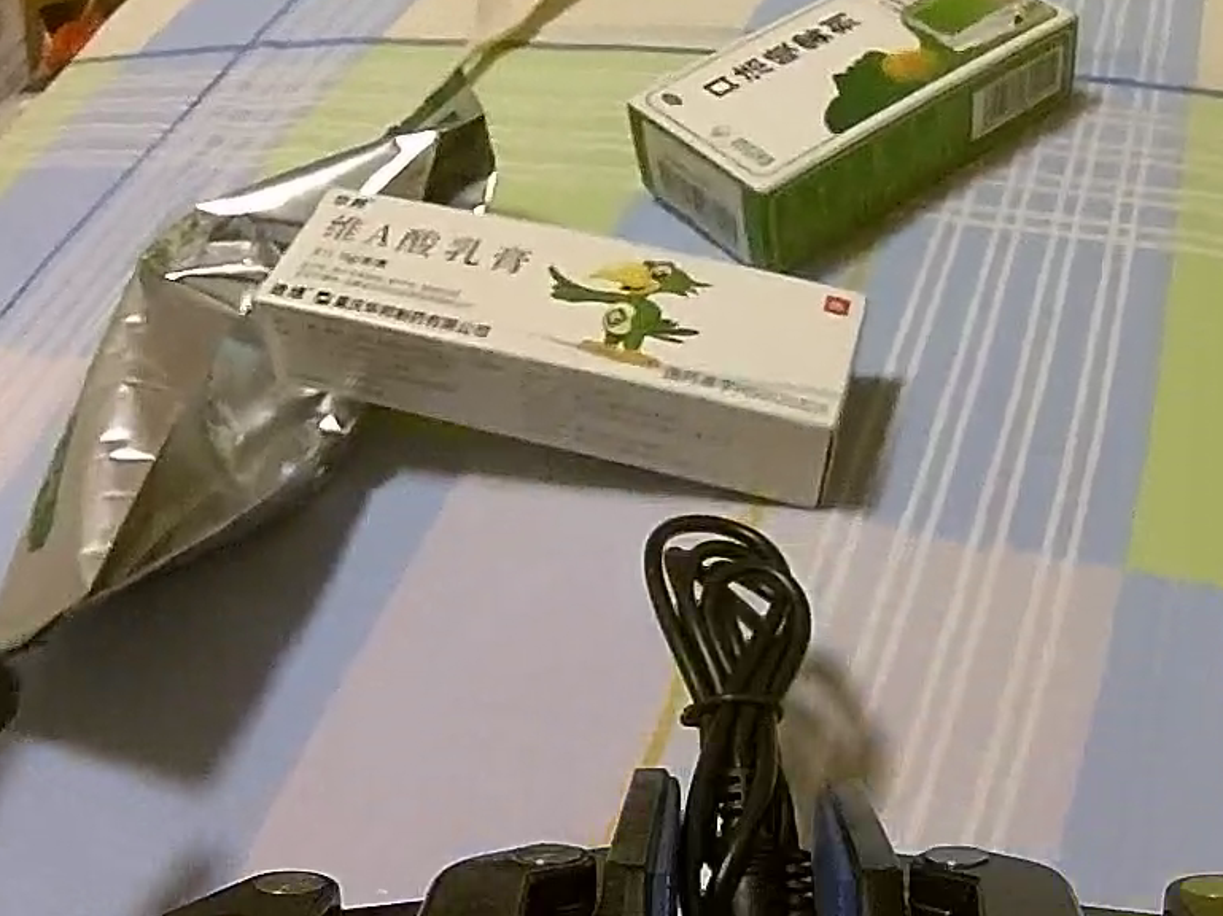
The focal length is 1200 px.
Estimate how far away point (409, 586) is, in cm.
25.0
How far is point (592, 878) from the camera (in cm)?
9.8
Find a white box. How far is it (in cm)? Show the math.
Location: (698, 371)
Edges: (529, 441), (579, 232)
Size in the image = sqrt((579 - 529)**2 + (441 - 232)**2) = 215 px
Real size ~ 4.5 cm
Distance = focal length * real size / size in the image = 1200 * 4.5 / 215 = 25.1 cm
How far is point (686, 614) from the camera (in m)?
0.16
